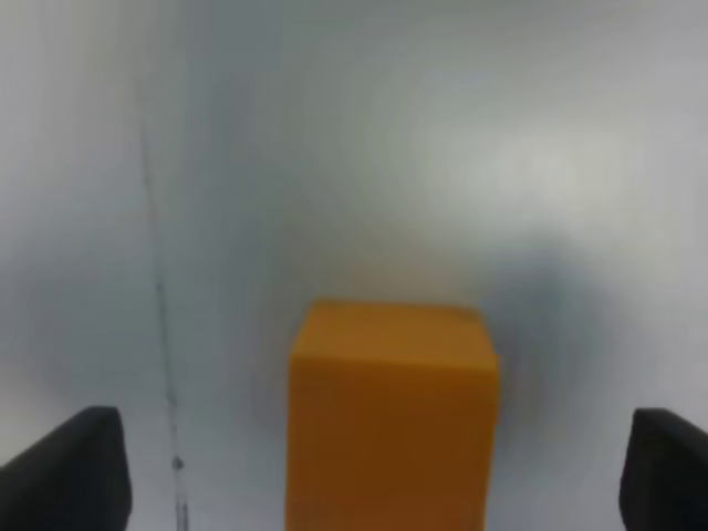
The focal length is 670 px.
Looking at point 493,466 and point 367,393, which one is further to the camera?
point 367,393

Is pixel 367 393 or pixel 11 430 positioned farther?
pixel 11 430

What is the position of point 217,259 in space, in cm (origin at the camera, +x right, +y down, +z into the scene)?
(-3.5, -0.3, 16.4)

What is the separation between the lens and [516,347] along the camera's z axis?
0.164 meters

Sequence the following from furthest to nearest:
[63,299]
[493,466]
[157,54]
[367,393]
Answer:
[63,299], [157,54], [367,393], [493,466]

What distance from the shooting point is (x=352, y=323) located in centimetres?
15.0

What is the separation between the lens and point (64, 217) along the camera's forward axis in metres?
0.163

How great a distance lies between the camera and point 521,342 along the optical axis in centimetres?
16.4

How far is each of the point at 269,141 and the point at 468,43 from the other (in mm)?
49

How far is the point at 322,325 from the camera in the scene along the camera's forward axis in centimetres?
14.7

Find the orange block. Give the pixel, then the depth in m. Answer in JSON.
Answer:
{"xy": [391, 409], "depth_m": 0.129}

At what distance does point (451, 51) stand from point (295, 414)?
0.274 ft

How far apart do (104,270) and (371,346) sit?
2.91 inches

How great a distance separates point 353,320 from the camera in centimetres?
15.2

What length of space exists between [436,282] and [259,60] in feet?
0.213

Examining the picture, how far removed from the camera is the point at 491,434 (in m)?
0.107

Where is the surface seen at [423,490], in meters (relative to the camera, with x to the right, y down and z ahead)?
(0.012, 0.043, 0.132)

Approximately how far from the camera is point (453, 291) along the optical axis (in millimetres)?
162
